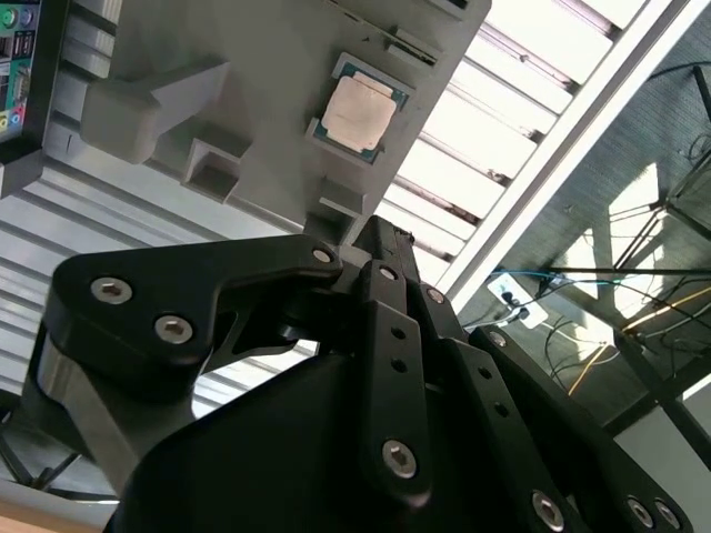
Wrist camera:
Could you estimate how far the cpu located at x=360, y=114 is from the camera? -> It's roughly 12.0 inches from the lens.
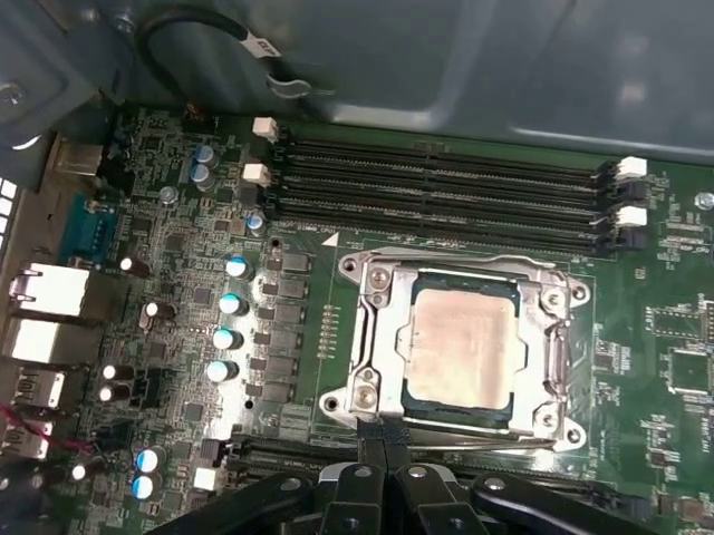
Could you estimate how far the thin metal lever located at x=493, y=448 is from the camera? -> It's roughly 6.6 inches from the lens.
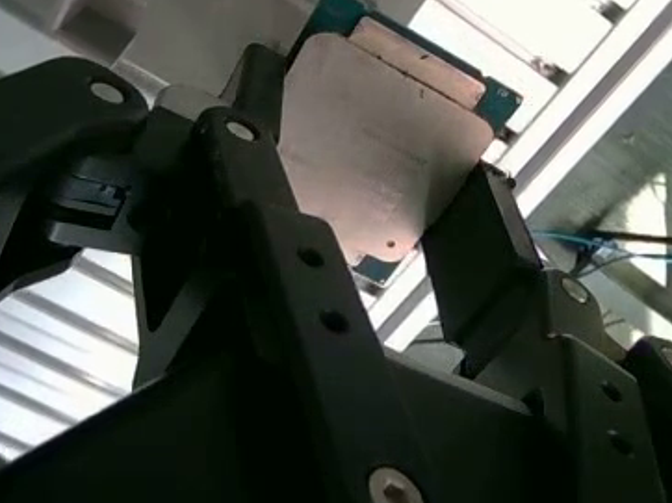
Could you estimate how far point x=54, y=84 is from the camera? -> It's roughly 4.0 inches from the lens.
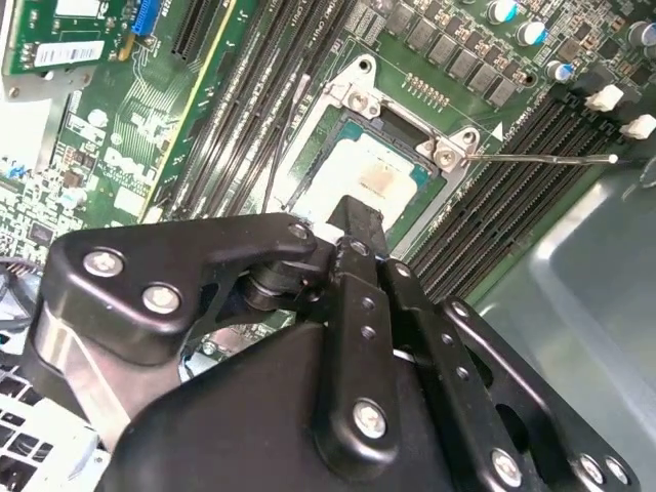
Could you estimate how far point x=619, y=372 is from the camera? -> It's roughly 5.4 inches from the lens.
